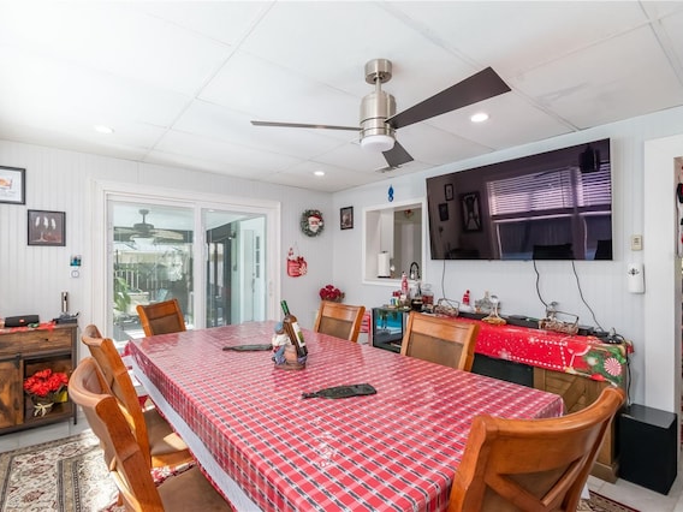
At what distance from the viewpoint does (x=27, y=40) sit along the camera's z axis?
160cm

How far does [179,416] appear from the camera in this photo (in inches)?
55.6

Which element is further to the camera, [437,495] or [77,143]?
[77,143]

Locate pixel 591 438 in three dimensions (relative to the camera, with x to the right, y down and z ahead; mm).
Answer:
(565, 414, 819)

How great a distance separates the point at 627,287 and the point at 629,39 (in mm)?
1720

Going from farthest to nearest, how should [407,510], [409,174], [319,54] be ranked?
[409,174] → [319,54] → [407,510]

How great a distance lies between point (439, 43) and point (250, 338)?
2.01m

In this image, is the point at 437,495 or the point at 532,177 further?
the point at 532,177

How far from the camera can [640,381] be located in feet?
8.34

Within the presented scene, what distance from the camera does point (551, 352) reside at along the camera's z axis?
99.8 inches

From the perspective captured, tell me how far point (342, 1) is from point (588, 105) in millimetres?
1878

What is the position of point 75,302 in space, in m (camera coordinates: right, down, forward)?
(-2.54, 0.44, 3.23)

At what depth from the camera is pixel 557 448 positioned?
29.4 inches

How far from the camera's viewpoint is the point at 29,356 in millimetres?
2708

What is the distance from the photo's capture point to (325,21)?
151 centimetres

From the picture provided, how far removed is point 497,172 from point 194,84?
8.26 feet

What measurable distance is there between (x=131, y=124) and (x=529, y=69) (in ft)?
8.81

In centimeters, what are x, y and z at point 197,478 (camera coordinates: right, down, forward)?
(-56, 86, 133)

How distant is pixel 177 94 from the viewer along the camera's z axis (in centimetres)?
214

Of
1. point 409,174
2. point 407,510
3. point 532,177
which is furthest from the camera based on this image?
point 409,174

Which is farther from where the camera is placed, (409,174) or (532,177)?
(409,174)

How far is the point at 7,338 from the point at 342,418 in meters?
3.02

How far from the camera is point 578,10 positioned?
4.85 feet
